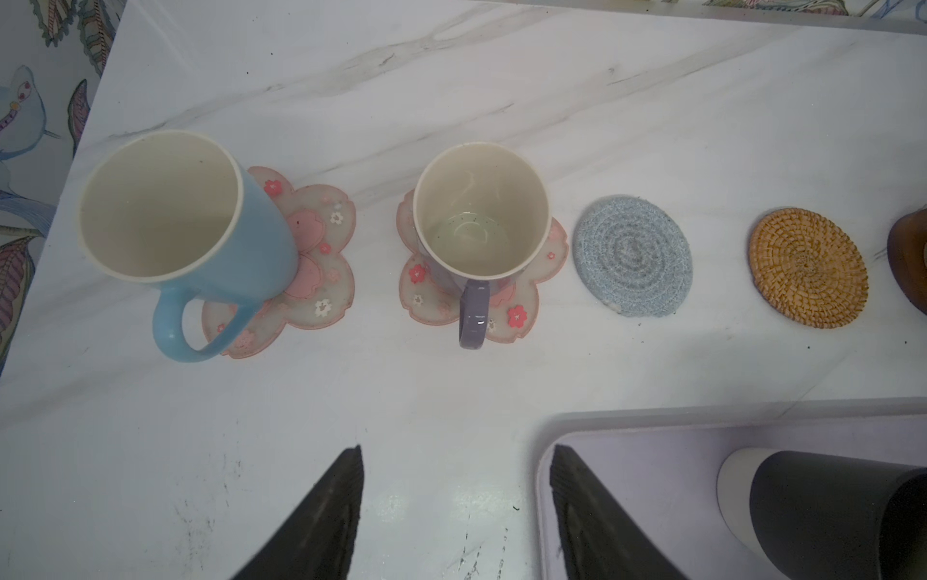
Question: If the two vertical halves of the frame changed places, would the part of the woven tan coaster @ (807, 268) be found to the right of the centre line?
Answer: no

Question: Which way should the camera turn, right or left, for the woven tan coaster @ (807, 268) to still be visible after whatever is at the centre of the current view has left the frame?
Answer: right

